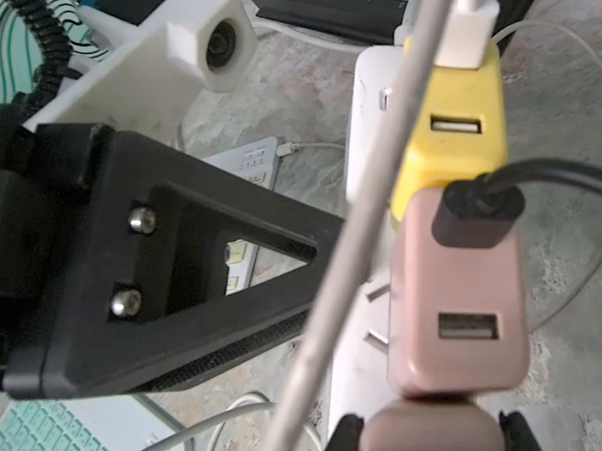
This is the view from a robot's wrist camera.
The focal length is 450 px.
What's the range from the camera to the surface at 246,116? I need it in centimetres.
48.2
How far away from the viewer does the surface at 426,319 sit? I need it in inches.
3.3
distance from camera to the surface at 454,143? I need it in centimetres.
8.6
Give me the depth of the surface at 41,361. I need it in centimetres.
13.1
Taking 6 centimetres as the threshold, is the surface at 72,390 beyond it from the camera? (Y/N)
Y
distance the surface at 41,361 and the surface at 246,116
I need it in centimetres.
37.6
